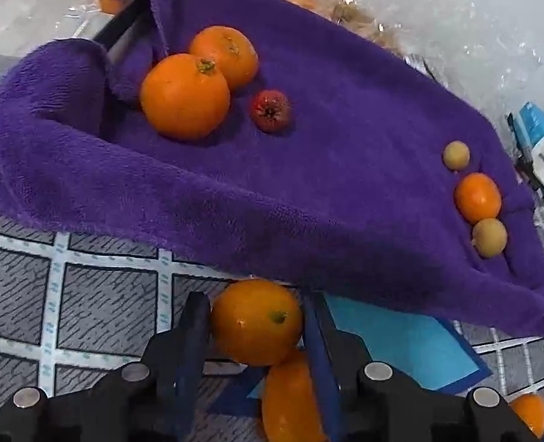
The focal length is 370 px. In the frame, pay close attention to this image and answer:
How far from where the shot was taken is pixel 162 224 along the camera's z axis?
131 millimetres

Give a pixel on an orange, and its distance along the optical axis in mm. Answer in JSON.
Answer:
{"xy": [254, 323], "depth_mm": 109}

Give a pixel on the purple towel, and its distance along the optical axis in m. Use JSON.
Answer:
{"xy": [321, 190], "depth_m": 0.194}

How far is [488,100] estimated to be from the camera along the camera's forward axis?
1.302ft

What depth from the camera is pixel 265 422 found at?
0.11 m

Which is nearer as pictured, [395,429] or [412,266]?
[395,429]

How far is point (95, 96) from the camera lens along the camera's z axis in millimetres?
135

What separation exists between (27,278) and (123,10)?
0.15 metres

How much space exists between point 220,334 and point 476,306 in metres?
0.15

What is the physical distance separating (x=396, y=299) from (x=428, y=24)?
314 millimetres

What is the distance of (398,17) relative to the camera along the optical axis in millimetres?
315

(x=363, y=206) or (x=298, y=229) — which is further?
(x=363, y=206)

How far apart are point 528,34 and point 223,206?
0.56 metres

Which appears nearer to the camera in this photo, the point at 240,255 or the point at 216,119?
the point at 240,255

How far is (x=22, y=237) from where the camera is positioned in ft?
0.38

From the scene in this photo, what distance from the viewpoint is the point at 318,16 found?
0.26 m

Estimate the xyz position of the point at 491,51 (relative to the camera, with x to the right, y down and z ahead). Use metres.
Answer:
(0.263, -0.197, 0.341)

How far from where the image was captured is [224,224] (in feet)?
0.43

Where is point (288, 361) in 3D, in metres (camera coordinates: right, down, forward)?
(0.006, 0.048, 0.118)
